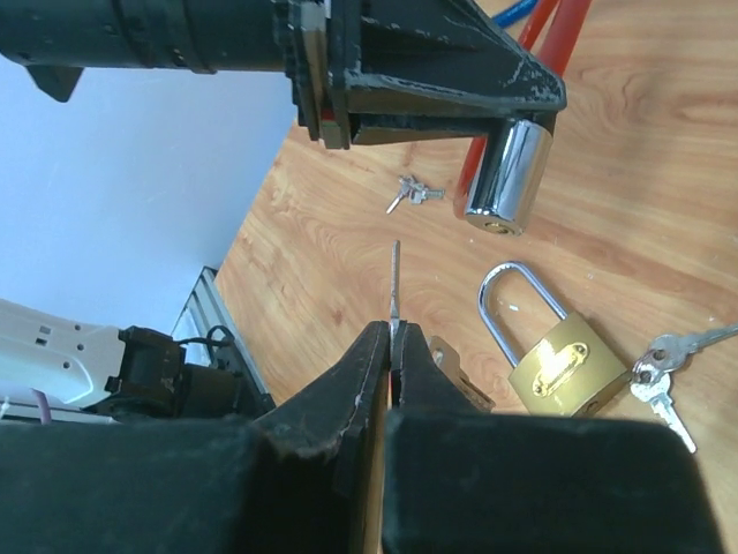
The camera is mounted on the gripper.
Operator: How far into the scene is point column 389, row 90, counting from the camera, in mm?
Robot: Its depth is about 164 mm.
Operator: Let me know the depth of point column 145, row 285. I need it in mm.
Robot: 782 mm.
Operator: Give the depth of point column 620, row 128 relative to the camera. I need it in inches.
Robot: It's roughly 11.5 in from the lens.
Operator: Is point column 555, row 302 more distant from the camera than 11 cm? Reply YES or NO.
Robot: YES.
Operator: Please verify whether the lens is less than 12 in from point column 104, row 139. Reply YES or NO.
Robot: NO.
